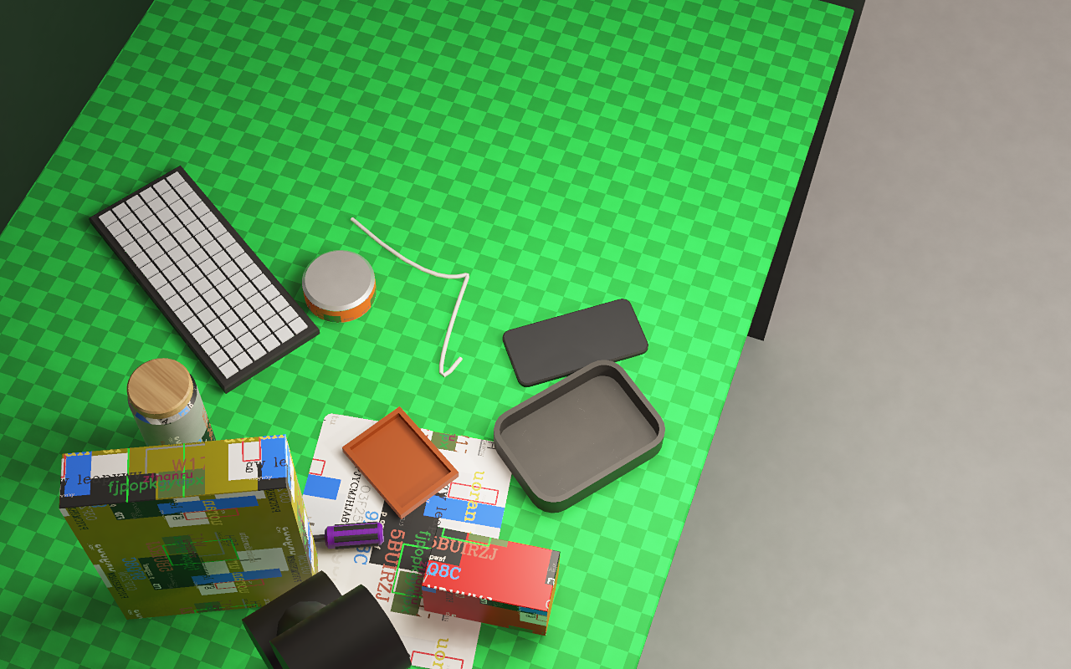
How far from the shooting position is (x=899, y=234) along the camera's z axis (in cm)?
292.8

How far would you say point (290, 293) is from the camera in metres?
1.795

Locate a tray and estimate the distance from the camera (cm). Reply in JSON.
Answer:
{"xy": [578, 436], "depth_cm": 170.2}

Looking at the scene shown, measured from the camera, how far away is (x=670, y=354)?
1.763 m

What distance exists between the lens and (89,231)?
1.834 metres

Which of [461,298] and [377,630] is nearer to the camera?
[377,630]

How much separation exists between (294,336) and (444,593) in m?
0.384

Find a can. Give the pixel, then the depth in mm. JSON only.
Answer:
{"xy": [339, 286], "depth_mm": 1760}

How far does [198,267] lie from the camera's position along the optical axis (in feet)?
5.887

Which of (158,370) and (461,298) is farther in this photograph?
(461,298)

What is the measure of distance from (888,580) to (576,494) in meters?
1.102

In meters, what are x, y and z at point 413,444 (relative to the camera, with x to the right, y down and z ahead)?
(-0.136, 0.123, 1.692)

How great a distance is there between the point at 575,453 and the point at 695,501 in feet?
3.221

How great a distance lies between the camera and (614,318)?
5.830 ft

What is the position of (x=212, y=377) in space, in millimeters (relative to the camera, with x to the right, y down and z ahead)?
(-370, 49, 1731)

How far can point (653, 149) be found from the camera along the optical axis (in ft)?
6.285

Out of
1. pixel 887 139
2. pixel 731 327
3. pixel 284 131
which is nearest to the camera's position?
pixel 731 327

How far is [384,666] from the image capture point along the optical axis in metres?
1.204

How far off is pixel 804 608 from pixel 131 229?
4.325ft
